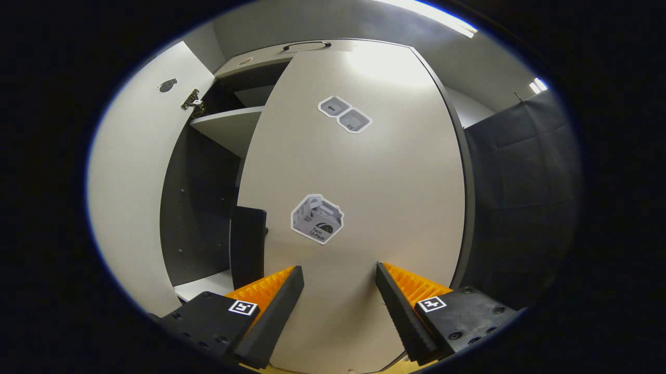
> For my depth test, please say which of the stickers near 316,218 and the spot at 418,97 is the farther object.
the spot at 418,97
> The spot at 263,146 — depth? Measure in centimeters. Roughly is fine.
16 cm
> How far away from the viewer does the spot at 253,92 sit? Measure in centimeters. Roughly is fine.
35 cm
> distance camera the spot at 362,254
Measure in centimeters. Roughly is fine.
14 cm
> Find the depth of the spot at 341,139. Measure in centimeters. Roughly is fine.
16 cm
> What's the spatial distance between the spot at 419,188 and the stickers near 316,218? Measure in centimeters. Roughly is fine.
10 cm
